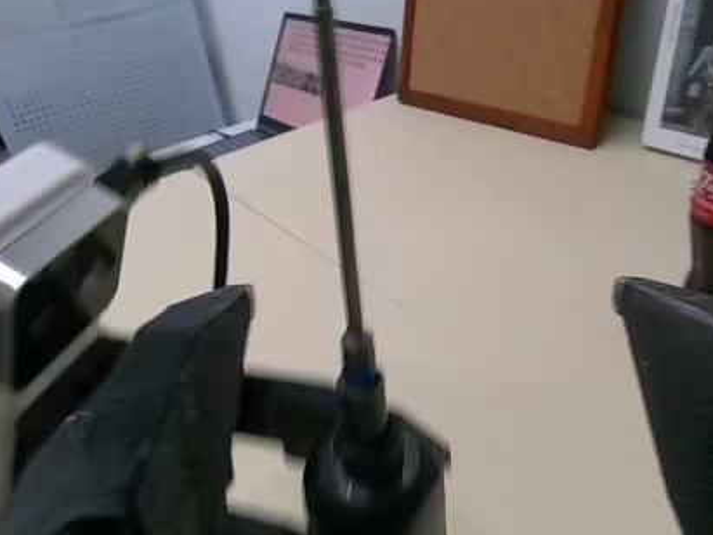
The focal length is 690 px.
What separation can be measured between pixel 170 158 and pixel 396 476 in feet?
0.368

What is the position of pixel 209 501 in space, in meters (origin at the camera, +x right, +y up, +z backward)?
(-0.017, -0.027, -0.081)

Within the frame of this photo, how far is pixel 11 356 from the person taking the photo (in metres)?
0.154

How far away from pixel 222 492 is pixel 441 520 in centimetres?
9.6

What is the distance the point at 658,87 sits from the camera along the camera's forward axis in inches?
24.89

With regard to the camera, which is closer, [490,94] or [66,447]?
[66,447]

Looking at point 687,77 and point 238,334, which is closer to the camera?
point 238,334

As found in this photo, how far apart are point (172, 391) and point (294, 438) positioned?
13.4 centimetres

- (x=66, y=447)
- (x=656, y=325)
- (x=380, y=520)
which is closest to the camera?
(x=66, y=447)

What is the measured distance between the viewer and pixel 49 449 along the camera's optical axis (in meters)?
0.068

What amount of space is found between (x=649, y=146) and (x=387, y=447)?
1.922 ft

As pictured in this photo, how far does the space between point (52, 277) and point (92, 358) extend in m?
0.048

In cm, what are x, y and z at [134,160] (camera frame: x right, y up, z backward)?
(-6.0, 2.9, -18.4)

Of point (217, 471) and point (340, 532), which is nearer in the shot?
point (217, 471)

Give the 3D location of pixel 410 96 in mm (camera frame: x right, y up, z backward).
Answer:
(69, 218, -868)

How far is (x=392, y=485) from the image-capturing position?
156 mm

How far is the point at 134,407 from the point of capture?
0.071m

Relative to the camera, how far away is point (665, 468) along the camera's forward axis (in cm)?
9.0

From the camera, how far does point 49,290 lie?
15.5cm

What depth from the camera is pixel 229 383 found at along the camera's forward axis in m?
0.093

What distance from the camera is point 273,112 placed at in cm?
136.1

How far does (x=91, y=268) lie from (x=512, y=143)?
1.940 ft

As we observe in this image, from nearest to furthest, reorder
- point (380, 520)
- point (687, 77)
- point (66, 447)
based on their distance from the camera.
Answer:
point (66, 447) → point (380, 520) → point (687, 77)
